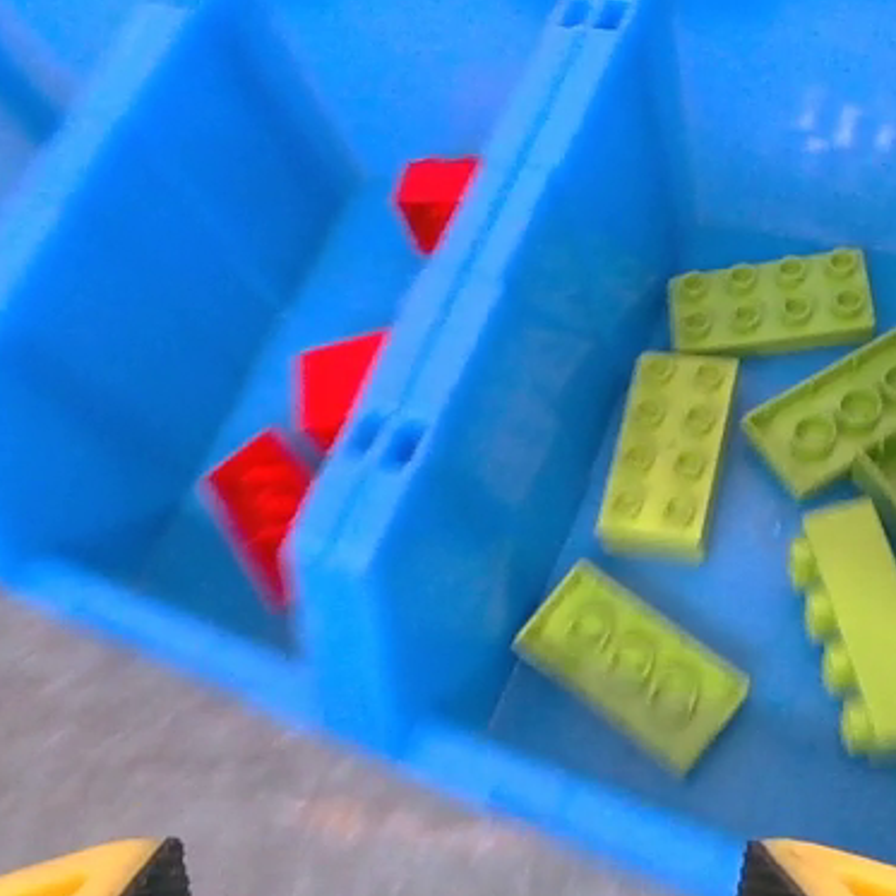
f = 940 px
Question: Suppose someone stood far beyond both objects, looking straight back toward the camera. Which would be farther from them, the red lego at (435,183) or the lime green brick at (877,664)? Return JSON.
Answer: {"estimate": "the lime green brick"}

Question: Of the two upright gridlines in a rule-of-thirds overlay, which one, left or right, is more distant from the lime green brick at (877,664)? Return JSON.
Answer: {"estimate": "left"}

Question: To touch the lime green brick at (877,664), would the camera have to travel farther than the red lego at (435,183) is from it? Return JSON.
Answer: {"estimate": "no"}

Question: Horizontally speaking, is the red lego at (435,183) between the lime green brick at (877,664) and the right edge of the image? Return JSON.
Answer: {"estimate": "no"}

